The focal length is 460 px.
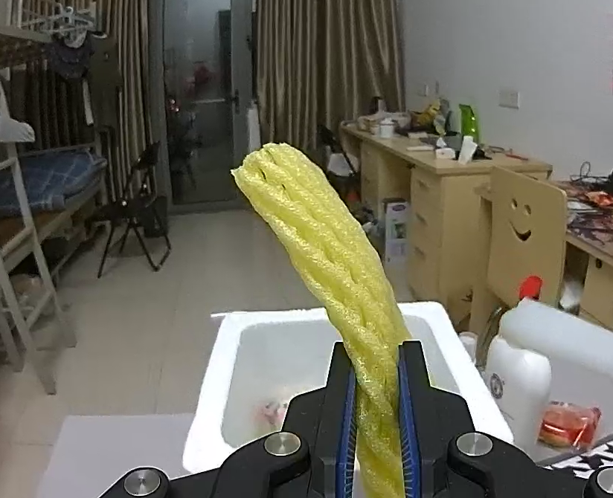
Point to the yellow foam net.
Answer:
(328, 255)

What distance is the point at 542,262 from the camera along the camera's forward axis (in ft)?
3.523

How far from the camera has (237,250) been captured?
3015mm

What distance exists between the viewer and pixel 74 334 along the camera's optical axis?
1966 millimetres

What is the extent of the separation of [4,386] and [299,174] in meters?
2.074

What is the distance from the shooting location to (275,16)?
3.279 metres

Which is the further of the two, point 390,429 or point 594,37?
point 594,37

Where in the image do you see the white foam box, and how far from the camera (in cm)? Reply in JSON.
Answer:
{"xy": [216, 389], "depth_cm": 27.4}

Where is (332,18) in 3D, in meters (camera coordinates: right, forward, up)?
(0.163, 3.329, 1.830)

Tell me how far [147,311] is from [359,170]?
1.656 m

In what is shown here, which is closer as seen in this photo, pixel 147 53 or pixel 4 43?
pixel 4 43

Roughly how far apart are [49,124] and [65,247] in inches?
48.89

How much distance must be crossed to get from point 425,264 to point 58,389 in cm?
170.7

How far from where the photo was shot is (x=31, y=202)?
2.499 metres

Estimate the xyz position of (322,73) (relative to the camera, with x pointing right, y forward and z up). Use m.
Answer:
(0.101, 3.484, 1.397)

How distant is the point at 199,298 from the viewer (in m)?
2.391

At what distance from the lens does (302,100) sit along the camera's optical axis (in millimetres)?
3506

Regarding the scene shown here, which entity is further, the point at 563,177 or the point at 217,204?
the point at 217,204

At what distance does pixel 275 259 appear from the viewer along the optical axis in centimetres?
286.0
